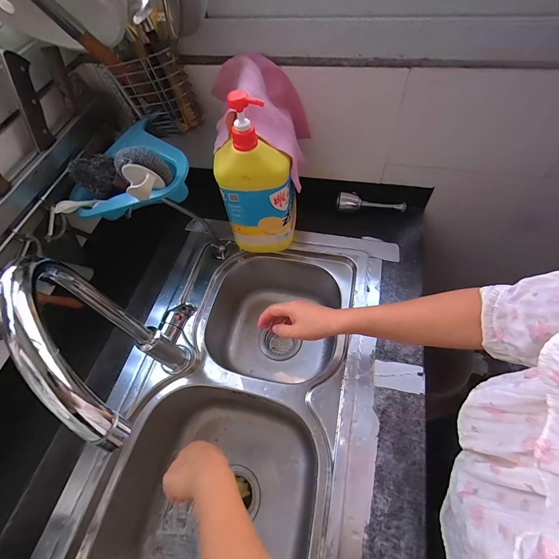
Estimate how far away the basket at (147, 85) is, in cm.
55.0
